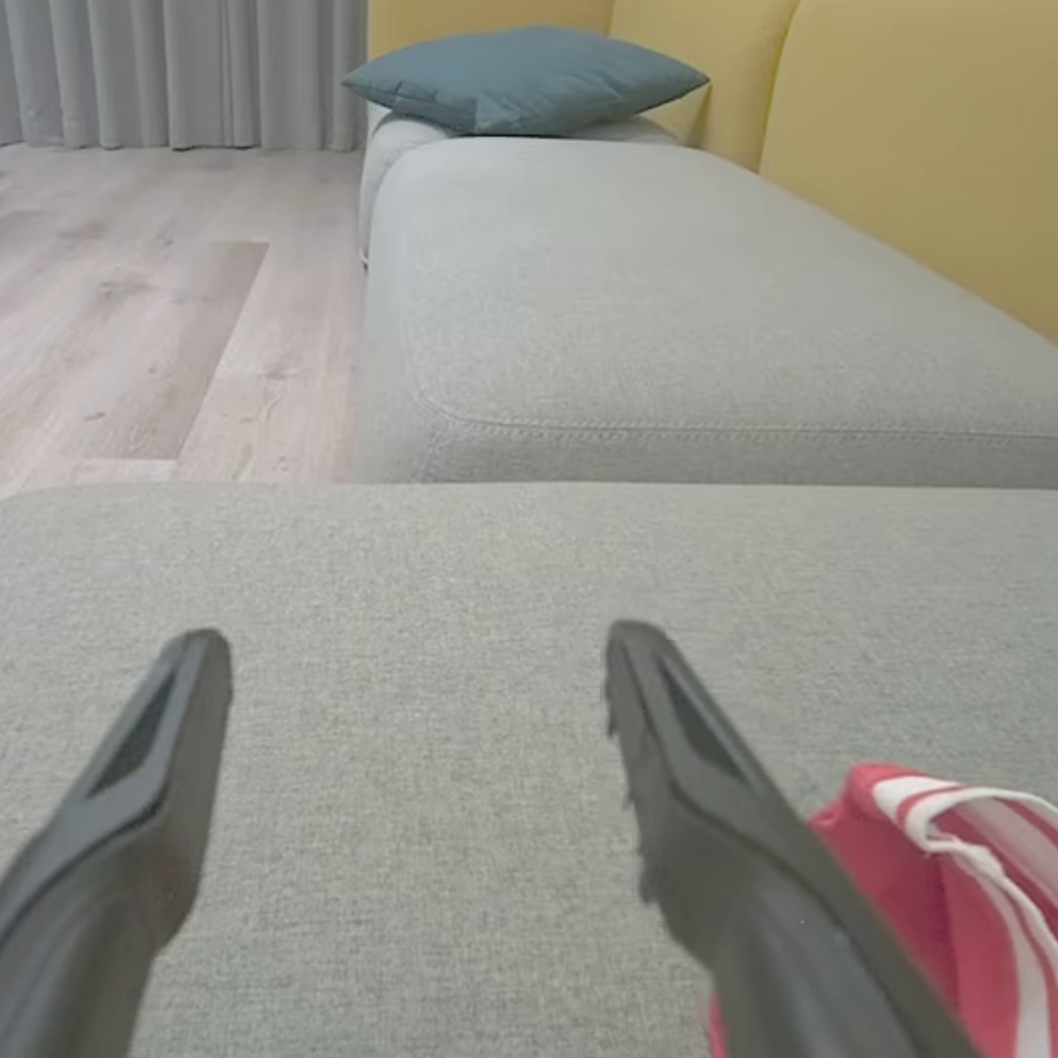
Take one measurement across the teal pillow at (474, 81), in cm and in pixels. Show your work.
Actual span ≈ 64.9 cm
Edges: (343, 81), (706, 81)
Span in the image = 706 − 343 = 363 px
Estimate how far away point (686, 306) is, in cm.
74.0
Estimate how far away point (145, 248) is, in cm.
225.9
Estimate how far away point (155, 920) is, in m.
0.08
